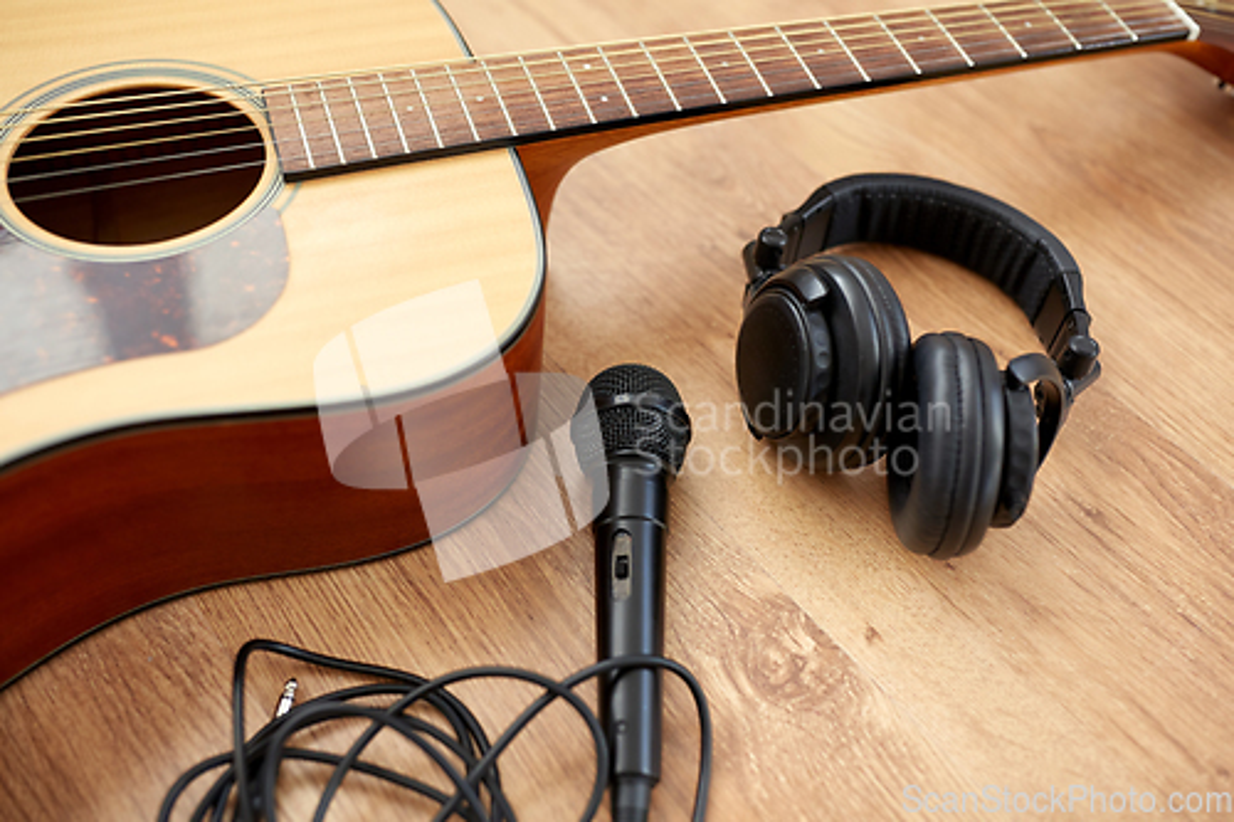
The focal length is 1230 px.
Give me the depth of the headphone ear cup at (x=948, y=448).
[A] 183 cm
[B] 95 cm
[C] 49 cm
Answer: [C] 49 cm
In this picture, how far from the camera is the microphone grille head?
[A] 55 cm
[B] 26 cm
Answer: [A] 55 cm
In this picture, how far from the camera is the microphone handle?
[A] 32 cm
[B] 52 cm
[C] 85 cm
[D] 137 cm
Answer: [B] 52 cm
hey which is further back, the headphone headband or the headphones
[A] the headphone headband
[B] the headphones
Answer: [A] the headphone headband
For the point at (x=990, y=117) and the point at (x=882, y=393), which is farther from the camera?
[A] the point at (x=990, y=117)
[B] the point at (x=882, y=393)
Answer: [A] the point at (x=990, y=117)
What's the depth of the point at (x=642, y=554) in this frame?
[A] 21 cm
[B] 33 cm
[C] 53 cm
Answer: [C] 53 cm
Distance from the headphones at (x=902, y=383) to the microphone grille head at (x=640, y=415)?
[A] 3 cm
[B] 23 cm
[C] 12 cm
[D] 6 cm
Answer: [C] 12 cm
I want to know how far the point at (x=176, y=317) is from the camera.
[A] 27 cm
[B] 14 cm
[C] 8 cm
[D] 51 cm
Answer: [D] 51 cm
